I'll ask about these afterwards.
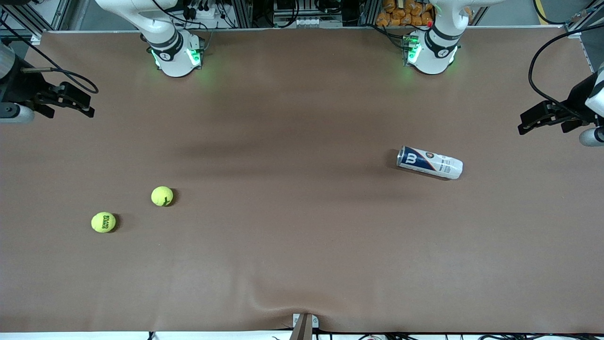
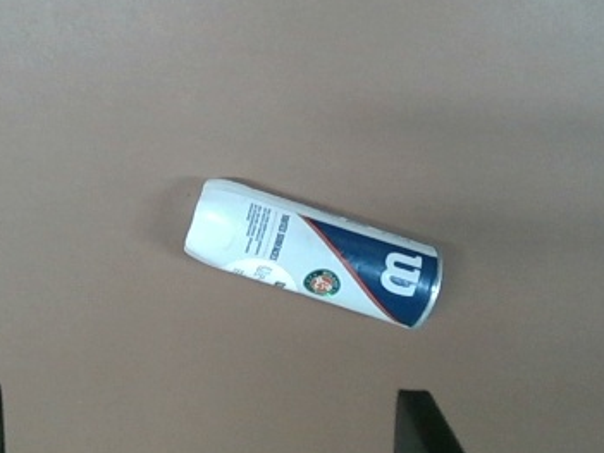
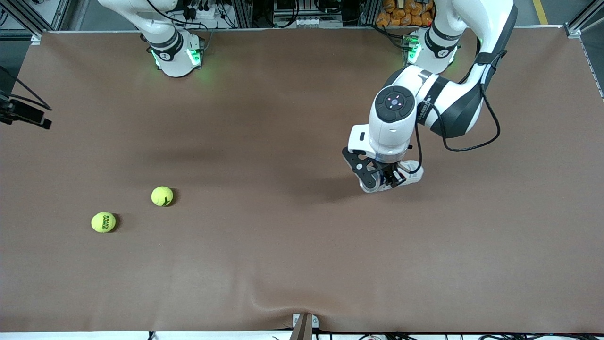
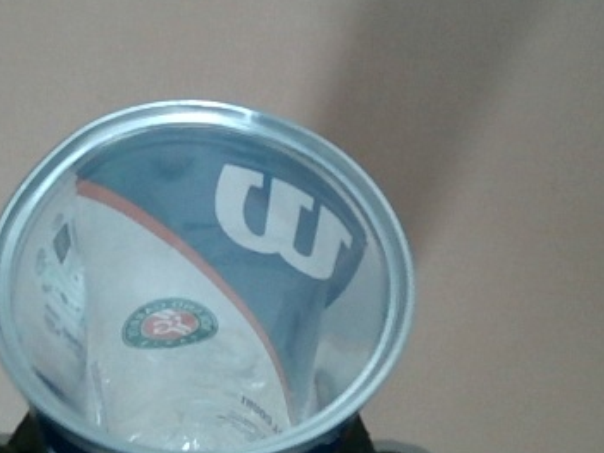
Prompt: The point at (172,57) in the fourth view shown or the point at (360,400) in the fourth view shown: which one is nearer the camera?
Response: Going with the point at (360,400) in the fourth view shown.

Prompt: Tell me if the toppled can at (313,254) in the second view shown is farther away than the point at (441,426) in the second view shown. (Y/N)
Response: Y

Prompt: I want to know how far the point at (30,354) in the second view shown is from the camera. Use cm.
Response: Roughly 63.0 cm.

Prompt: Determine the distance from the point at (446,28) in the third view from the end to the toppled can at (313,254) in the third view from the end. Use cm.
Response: Estimated: 22.8 cm.

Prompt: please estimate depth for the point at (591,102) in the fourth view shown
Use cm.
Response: About 34.9 cm from the camera.

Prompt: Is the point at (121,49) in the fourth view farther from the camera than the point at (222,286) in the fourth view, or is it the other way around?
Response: The more distant is the point at (121,49) in the fourth view.

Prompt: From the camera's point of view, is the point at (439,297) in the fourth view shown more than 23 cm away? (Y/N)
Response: Y

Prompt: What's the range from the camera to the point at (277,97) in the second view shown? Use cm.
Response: The depth is 58.4 cm.

